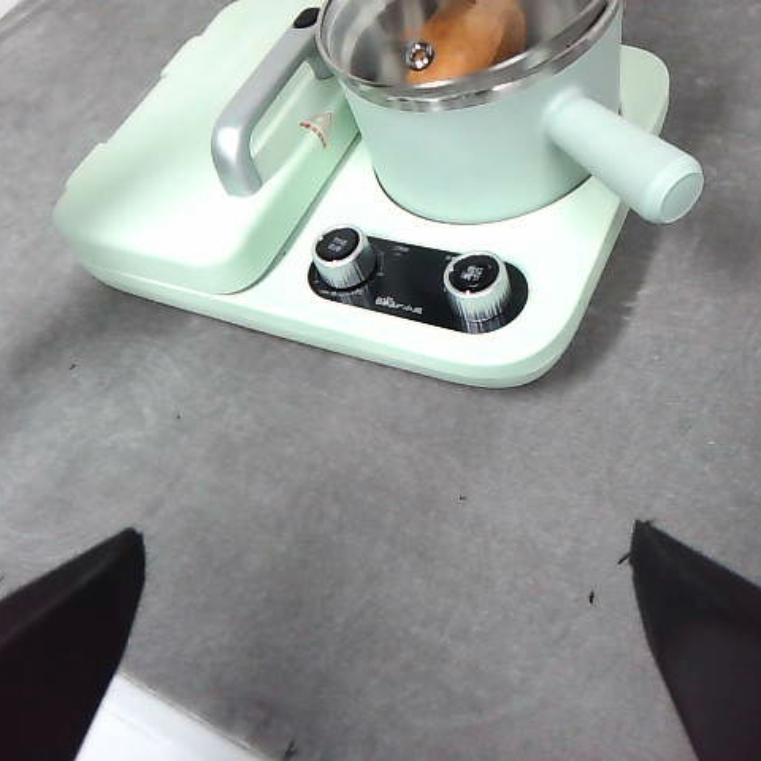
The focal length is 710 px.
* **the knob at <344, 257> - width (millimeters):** 34
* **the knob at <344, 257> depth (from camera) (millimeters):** 407
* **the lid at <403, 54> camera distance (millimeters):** 408
